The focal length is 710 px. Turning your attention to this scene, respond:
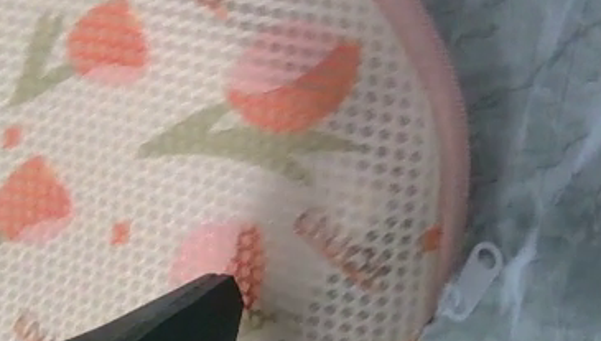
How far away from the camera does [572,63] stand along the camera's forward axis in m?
0.155

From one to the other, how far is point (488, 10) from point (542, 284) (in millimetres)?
66

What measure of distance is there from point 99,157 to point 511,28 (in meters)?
0.099

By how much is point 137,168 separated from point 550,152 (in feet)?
0.307

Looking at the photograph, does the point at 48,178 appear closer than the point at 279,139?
No

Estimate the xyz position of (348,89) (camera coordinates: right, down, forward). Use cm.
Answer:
(1.0, -1.6, 14.6)

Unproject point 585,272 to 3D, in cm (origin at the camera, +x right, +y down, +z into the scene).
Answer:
(6.6, 2.4, 15.5)

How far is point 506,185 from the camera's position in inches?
6.50

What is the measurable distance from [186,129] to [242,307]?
40mm

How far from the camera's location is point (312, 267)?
149 mm

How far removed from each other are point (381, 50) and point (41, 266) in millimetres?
98

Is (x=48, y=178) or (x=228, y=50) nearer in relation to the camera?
(x=228, y=50)

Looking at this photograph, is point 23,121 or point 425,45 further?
point 23,121

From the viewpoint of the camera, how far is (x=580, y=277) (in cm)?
15.6

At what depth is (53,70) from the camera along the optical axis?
17.8 cm

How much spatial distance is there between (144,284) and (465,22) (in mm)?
96

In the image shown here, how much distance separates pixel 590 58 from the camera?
0.152m

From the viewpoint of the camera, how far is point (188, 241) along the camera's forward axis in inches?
6.43

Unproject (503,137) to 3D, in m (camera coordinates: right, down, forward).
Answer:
(0.048, -0.008, 0.165)

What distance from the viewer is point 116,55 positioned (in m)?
0.169

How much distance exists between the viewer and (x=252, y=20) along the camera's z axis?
15.3 cm
